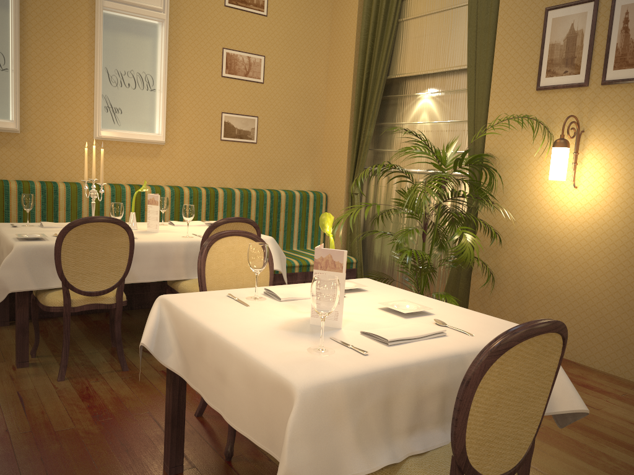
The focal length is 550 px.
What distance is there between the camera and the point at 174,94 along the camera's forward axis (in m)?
5.45

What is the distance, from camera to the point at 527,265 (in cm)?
437

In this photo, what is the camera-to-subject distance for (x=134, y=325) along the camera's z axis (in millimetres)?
4258

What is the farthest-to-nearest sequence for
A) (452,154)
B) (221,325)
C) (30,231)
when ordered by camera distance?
(452,154) > (30,231) > (221,325)

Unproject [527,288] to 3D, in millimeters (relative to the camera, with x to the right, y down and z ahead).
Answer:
(1678, 408, 4383)

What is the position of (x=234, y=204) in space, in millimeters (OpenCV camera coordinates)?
(-866, -350, 5796)

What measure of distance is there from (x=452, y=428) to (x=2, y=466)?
191 centimetres

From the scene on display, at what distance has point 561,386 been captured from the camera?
188cm

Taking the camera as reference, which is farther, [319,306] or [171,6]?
[171,6]

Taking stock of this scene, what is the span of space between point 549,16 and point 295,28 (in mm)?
2881

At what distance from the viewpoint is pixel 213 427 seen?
8.87 ft

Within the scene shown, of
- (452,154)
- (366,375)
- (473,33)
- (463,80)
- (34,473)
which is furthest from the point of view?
(463,80)

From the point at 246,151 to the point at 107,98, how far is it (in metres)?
1.51

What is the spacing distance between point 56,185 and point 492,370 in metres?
4.45

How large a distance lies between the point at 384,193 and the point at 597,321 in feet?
8.70

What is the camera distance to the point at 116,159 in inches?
205

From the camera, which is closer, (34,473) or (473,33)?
(34,473)

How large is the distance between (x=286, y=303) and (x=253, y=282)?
27.8 inches

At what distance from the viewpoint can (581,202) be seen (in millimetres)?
4010

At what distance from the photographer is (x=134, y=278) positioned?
3.54 metres

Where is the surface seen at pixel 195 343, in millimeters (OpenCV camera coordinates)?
(-416, 363, 1877)

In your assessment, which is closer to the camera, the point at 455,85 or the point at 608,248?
the point at 608,248

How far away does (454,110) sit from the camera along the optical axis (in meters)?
5.24
